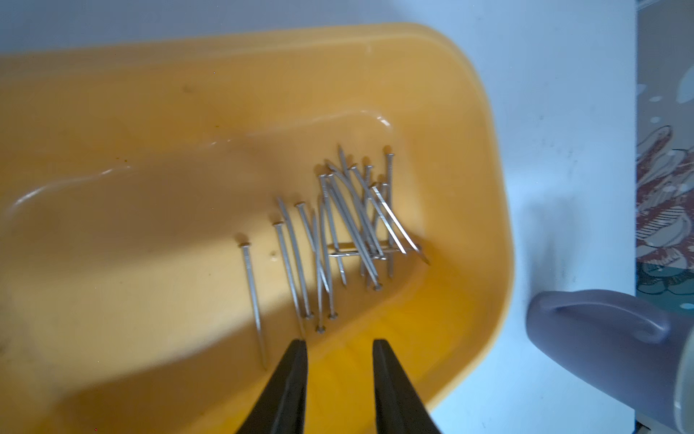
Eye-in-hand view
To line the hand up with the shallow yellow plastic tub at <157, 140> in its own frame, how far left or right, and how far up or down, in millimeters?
84 mm to the left, 65 mm up

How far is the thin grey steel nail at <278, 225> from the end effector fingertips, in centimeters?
8 cm

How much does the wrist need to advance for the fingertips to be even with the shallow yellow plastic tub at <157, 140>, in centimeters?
5 cm

